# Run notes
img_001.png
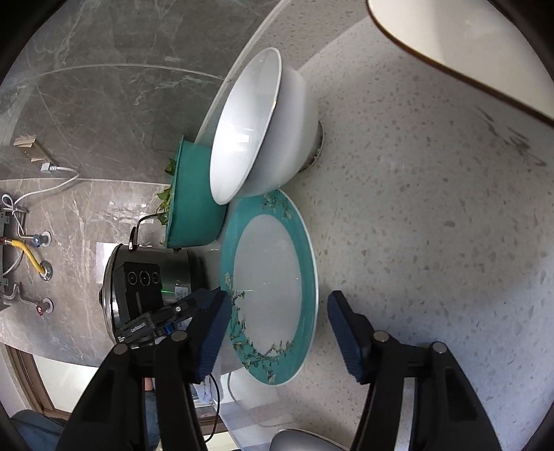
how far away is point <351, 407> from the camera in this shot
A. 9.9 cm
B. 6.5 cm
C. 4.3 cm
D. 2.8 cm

A

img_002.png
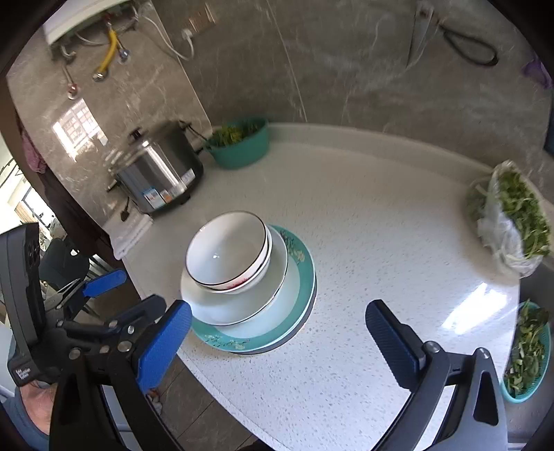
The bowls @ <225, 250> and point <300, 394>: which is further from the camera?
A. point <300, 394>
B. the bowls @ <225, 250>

B

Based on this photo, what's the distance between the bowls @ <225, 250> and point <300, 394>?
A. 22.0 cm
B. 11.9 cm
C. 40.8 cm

A

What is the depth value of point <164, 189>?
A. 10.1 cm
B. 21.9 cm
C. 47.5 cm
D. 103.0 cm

C

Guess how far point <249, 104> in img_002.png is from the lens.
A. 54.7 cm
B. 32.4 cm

A

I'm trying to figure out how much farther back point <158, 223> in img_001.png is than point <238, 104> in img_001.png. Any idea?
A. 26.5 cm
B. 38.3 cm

B

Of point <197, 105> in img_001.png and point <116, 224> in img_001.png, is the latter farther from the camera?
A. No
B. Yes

B

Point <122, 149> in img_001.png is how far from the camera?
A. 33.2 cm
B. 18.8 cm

A

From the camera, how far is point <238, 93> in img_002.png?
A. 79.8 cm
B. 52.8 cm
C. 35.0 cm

B

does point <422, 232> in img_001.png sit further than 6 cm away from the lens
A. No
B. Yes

B

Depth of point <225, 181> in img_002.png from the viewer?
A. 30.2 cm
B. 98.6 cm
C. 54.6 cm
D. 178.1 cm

C

